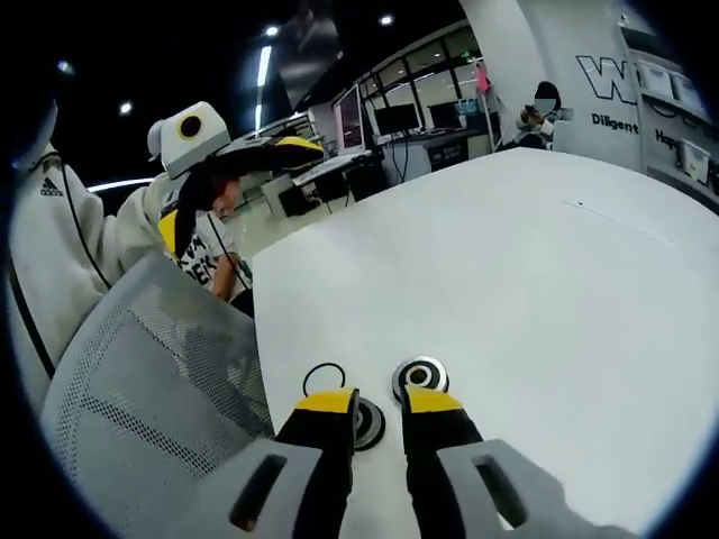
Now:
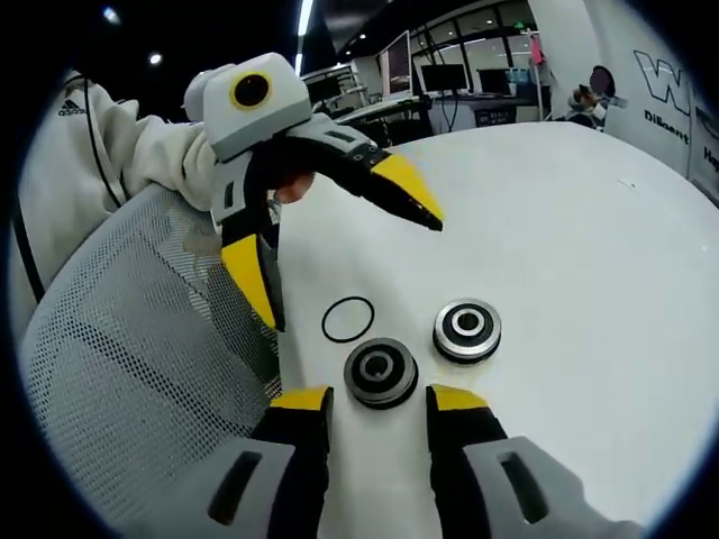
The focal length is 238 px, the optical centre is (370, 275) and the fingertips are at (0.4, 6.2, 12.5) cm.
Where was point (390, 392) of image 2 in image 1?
[363, 437]
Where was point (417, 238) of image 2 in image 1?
[374, 295]
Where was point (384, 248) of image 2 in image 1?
[347, 314]
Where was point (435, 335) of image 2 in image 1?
[394, 389]
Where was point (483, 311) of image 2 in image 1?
[431, 366]
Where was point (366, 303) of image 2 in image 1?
[337, 368]
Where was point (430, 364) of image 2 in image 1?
[394, 411]
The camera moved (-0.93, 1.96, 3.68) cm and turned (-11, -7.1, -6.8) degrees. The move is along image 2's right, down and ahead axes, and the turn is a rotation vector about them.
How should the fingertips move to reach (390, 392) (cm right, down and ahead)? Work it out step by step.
In image 1: (363, 437)
Lens distortion: too large to triangulate
Depth ≈ 11.7 cm
Right of the camera ≈ 1.1 cm
Down from the camera ≈ 6.3 cm
From the fingertips = (right, down, depth) − fingertips = (1.1, 6.3, 11.7) − (0.4, 6.2, 12.5) = (0.7, 0.1, -0.8) cm
Between the fingers? yes
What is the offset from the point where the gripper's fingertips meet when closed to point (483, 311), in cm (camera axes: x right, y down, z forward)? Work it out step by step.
In image 1: (431, 366)
Lens distortion: too large to triangulate
Depth ≈ 13.4 cm
Right of the camera ≈ 7.0 cm
Down from the camera ≈ 2.2 cm
From the fingertips = (right, down, depth) − fingertips = (7.0, 2.2, 13.4) − (0.4, 6.2, 12.5) = (6.6, -4.0, 0.9) cm
Between the fingers? no
